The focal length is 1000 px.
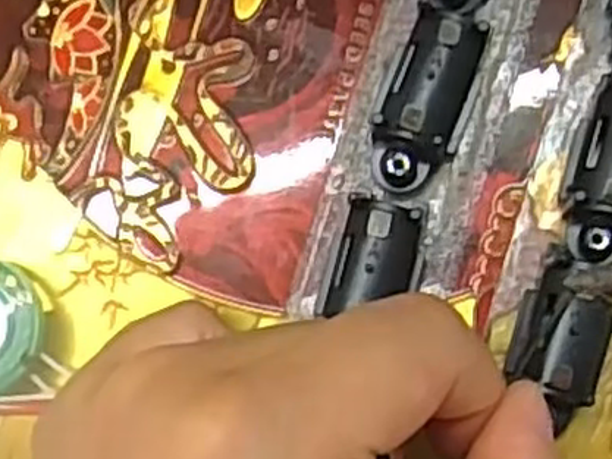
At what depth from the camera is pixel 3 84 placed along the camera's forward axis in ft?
0.699

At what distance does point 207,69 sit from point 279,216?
33 mm

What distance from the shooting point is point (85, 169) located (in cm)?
20.8

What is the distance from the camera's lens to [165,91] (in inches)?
8.22

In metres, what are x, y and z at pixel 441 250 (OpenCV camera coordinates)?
(0.027, 0.004, 0.197)

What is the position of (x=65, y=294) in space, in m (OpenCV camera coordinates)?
(-0.047, 0.013, 0.206)

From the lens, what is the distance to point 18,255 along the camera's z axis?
0.206 meters

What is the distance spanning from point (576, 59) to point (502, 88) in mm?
16

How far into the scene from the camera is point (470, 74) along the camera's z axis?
19.3 centimetres

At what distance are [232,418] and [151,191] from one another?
0.080m

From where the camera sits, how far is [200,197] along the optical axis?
0.673 feet

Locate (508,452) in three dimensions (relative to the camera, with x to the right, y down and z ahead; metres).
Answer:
(0.033, 0.037, 0.160)

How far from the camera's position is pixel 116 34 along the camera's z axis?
0.212m

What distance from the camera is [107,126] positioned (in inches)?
8.22

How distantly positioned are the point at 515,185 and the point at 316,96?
0.044 meters

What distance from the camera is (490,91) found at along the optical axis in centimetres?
20.0
